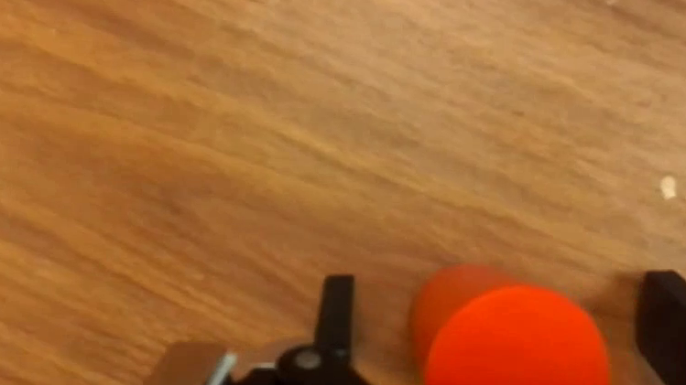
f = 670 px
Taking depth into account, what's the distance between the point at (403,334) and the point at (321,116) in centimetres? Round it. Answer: 6
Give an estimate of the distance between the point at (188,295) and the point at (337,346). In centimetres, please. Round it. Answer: 7
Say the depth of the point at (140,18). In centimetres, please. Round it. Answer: 19
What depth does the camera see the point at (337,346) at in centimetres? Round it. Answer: 12
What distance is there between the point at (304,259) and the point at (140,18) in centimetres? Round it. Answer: 8
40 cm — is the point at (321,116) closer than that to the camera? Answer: Yes.
